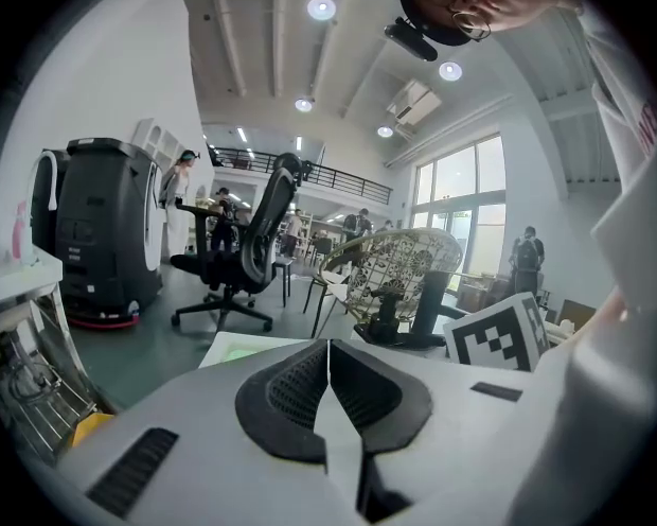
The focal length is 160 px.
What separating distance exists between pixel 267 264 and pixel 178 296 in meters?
0.962

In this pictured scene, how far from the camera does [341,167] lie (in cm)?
522.2

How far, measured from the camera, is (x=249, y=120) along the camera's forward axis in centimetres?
401.1

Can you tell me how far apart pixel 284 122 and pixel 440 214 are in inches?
231.40

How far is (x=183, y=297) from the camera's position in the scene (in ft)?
3.486

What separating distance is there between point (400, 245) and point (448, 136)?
573.1 centimetres

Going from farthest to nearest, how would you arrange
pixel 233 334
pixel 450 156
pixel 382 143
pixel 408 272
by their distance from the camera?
pixel 382 143 > pixel 450 156 > pixel 408 272 > pixel 233 334

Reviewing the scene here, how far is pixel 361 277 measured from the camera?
0.440 meters

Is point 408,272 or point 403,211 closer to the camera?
point 408,272

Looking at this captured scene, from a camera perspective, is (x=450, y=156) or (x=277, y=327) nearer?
(x=277, y=327)

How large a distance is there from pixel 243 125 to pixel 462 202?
7218mm

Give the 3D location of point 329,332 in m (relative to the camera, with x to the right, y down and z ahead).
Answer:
(0.005, 0.549, 1.205)

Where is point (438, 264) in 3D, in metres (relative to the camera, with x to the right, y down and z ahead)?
(0.321, 0.005, 0.416)

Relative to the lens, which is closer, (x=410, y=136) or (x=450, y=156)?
(x=450, y=156)

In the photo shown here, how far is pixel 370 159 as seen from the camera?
5272 millimetres

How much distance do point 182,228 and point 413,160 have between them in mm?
6607

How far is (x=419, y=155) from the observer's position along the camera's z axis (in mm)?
4463

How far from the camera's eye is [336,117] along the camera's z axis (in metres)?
4.459

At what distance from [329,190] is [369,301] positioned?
18.025ft

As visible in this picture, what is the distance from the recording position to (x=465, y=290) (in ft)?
8.231

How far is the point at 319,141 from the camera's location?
15.820ft

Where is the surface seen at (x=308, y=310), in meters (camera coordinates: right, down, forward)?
(-0.192, 0.464, 1.529)

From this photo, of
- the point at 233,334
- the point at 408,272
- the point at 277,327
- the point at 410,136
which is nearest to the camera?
the point at 233,334
